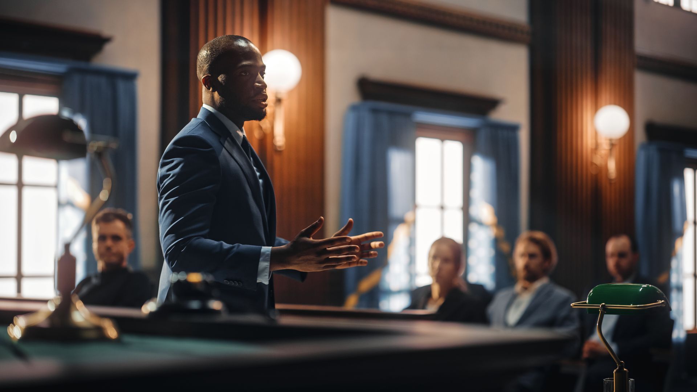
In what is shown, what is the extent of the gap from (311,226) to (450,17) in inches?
209

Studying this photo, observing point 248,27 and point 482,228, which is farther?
point 482,228

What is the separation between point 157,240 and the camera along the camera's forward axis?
4.80 metres

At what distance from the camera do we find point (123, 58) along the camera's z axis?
474 centimetres

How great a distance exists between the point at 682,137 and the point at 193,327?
5.65m

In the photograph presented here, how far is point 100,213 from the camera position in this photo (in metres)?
3.75

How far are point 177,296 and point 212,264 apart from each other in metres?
0.46

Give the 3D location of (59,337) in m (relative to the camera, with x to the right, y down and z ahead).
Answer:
(-0.44, 0.22, 1.11)

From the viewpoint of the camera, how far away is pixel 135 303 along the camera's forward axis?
336 centimetres

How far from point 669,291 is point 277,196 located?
3.37 metres

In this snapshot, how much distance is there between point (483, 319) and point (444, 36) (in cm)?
358

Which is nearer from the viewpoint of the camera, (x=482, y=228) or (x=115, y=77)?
(x=115, y=77)

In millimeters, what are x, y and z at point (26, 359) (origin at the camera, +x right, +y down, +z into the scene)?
(-391, 199, 879)

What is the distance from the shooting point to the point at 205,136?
5.53ft

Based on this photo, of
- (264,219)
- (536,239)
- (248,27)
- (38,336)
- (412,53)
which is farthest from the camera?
(412,53)

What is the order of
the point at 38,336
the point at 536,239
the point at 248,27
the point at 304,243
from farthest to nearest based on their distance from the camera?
the point at 248,27 → the point at 536,239 → the point at 304,243 → the point at 38,336

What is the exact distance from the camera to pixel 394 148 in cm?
590

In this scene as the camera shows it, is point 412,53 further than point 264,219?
Yes

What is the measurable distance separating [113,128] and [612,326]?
314 centimetres

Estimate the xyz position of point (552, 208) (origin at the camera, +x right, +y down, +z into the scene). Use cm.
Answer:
(196, 12, 694)

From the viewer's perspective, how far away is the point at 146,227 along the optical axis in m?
4.80

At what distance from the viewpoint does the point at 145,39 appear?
4.82 meters

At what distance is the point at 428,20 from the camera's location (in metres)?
6.31
